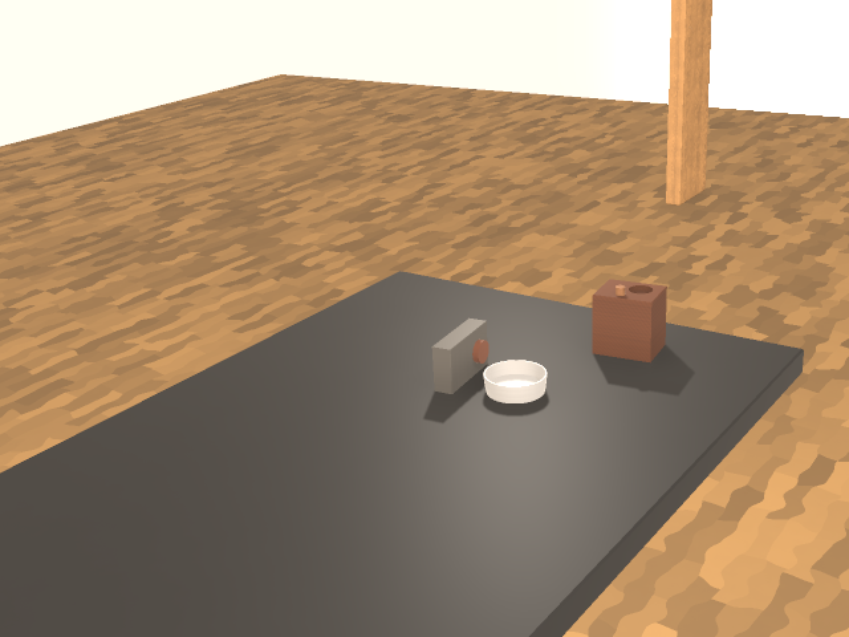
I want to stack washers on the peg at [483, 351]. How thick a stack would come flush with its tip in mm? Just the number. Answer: 7
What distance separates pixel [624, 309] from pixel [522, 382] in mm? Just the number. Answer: 137
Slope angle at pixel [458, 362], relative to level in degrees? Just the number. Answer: 90
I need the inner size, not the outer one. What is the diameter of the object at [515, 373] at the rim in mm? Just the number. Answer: 61
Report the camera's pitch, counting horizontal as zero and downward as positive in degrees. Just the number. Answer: 22
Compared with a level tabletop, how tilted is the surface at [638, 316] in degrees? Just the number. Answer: 90
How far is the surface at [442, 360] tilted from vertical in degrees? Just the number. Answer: 0
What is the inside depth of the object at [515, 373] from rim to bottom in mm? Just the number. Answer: 15
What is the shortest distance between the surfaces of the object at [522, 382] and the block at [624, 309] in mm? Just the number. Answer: 89
